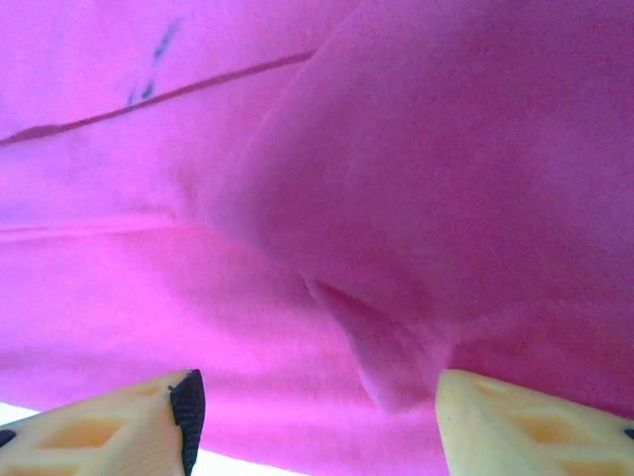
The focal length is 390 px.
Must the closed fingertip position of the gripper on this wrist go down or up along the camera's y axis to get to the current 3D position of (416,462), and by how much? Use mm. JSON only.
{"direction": "down", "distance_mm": 26}

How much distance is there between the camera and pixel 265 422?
12.7 cm

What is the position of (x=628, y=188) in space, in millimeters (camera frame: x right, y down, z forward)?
(60, -10, 75)

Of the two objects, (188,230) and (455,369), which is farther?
(188,230)

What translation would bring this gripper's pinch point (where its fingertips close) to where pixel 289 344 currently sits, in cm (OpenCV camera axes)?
(-0.9, -0.5, 2.1)

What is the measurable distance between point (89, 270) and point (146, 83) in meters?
0.07

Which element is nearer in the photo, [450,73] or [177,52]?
[450,73]

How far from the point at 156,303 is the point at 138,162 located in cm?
4.7

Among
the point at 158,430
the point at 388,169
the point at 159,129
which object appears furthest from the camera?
the point at 159,129

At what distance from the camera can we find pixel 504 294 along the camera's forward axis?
88mm

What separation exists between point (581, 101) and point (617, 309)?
43 mm

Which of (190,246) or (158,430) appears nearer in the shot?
(158,430)

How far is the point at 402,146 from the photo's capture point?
0.298ft

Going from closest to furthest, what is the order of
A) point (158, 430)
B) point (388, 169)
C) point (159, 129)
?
1. point (158, 430)
2. point (388, 169)
3. point (159, 129)

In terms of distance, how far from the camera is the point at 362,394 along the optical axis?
109 millimetres

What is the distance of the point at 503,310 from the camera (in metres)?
0.09

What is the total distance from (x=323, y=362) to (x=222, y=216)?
0.05 meters

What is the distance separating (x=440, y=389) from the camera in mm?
90

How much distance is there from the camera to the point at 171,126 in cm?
11.4

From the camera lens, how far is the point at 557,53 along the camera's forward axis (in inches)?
3.03

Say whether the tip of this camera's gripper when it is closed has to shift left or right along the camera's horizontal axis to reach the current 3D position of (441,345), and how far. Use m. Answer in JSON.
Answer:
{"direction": "right", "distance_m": 0.030}

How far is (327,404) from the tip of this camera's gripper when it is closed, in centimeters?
2.3

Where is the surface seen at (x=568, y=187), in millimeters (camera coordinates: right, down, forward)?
(52, -11, 80)

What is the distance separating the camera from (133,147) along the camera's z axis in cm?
12.0

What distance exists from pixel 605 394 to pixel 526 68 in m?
0.07

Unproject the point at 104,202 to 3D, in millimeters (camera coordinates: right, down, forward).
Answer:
(-70, -13, 127)

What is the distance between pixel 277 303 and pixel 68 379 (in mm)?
114
